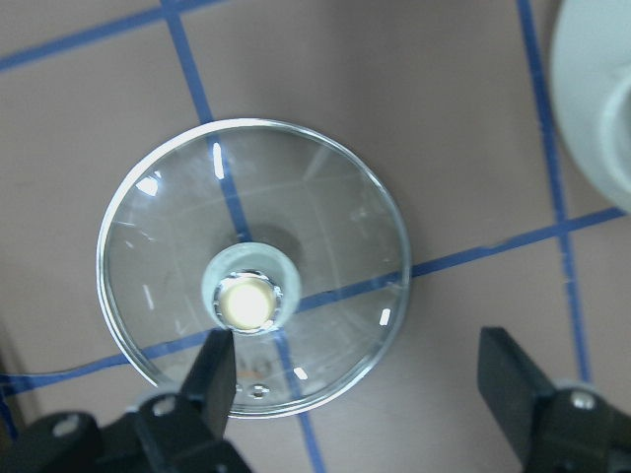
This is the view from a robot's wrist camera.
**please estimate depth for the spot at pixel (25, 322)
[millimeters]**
335

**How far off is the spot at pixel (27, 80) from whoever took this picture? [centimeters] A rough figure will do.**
31

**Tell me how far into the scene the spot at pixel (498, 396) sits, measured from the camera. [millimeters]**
134

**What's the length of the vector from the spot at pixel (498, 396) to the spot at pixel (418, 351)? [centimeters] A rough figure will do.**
23

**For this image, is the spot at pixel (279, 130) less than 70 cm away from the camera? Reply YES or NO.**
YES

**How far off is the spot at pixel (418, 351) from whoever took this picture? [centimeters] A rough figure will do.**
36

